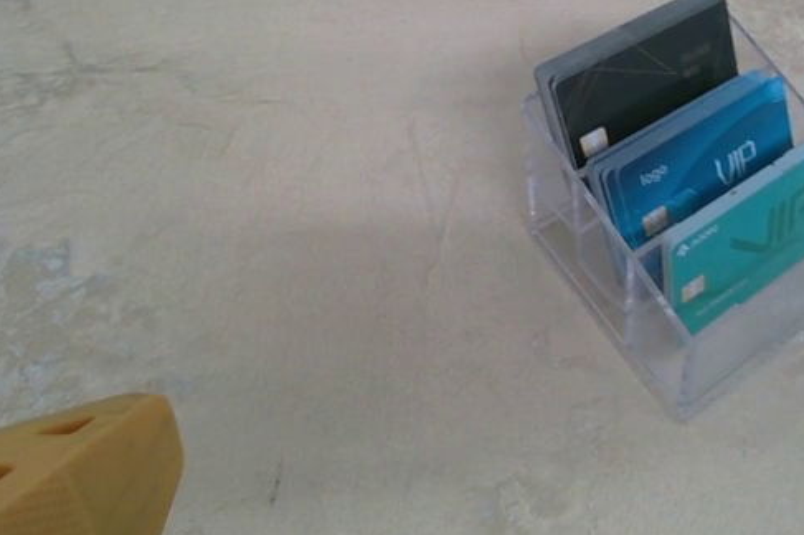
How far is the teal-blue card seen at x=728, y=250 in front of your fingers, counting only the gripper's forward direction (centimetres)? Number only.
13.0

Relative to the gripper, how far over to the left or right is the teal-blue card seen at x=728, y=250 (centimetres)? Number only. Use signs: + is left.
-8.7

Depth of the black VIP credit card seen at x=608, y=88 from the viewer (centimetres)? Number only.
23.5

For the black VIP credit card seen at x=608, y=88, what's the left/right correction for the gripper (centimetres)? Number only. Count left as positive.
-4.3

